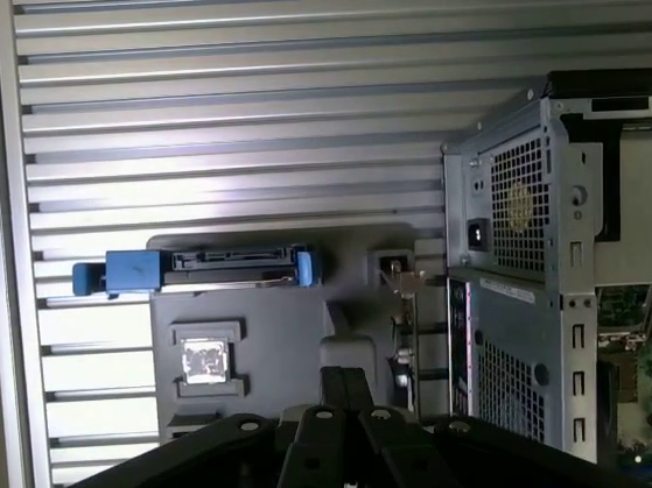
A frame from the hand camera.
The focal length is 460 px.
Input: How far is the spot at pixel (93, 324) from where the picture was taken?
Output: ~0.371 meters
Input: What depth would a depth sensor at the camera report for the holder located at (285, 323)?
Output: ~0.371 meters
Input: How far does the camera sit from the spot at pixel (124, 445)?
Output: ~0.374 meters
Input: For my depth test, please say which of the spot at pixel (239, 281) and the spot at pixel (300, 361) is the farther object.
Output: the spot at pixel (300, 361)
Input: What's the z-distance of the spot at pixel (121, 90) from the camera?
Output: ~0.369 meters
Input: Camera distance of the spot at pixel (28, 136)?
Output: ~0.368 meters
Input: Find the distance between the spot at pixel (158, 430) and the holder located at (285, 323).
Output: ~0.141 meters
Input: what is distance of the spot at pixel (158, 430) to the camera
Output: ~0.374 meters
